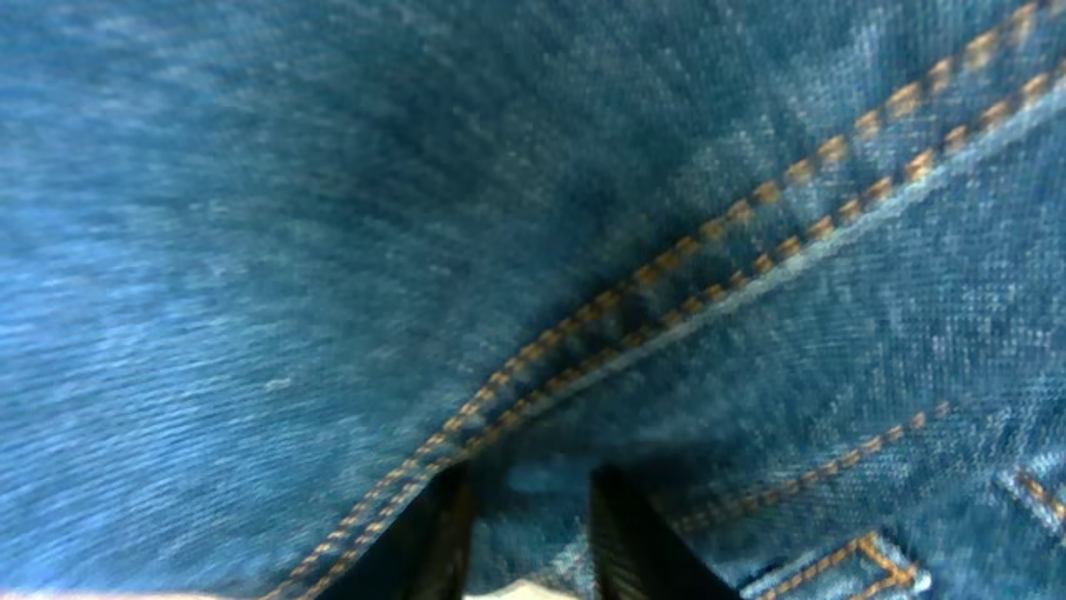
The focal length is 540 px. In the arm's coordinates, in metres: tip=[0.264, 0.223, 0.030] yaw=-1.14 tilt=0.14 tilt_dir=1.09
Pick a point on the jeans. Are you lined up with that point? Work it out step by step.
Jeans: at (538, 239)
Spot straight below the gripper: (526, 496)
Error right in the picture ≈ 0.002 m
Error up in the picture ≈ 0.047 m
Picture right, in the arm's axes = (cos(yaw), sin(yaw)) = (cos(-1.14), sin(-1.14)) = (0.418, -0.909)
Picture up, in the arm's axes = (-sin(yaw), cos(yaw)) = (0.909, 0.418)
Move = error right * picture right + error up * picture up = 0.002 * (0.418, -0.909) + 0.047 * (0.909, 0.418) = (0.044, 0.018) m
Target = tip + move = (0.264, 0.223) + (0.044, 0.018) = (0.308, 0.241) m
Length of the move = sqrt(0.044^2 + 0.018^2) = 0.048 m
Lined up (within 0.02 m)? 0.048 >= 0.02, so no
